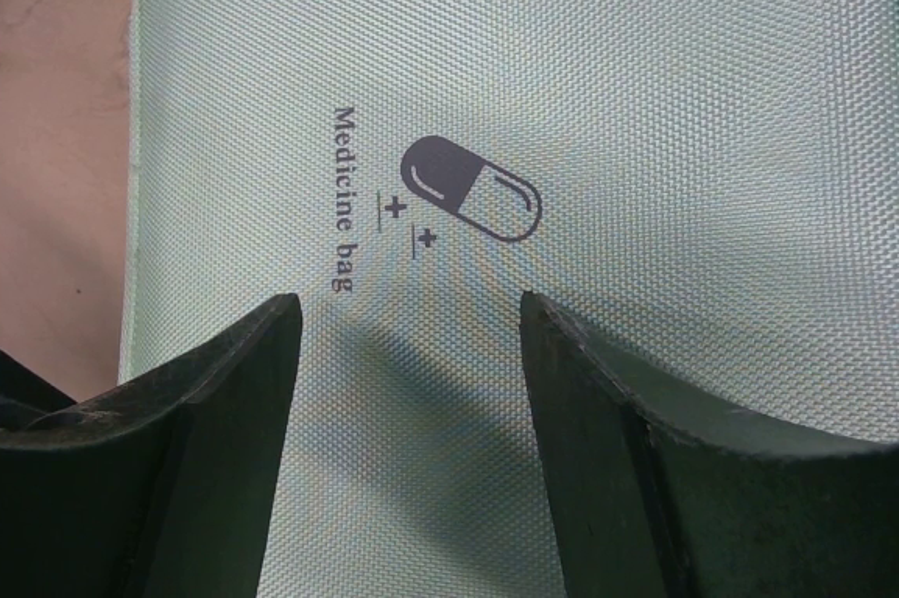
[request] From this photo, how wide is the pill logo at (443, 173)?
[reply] 1.6 centimeters.
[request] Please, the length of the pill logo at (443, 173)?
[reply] 4.0 centimeters.
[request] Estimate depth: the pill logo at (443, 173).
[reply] 16.0 centimeters.
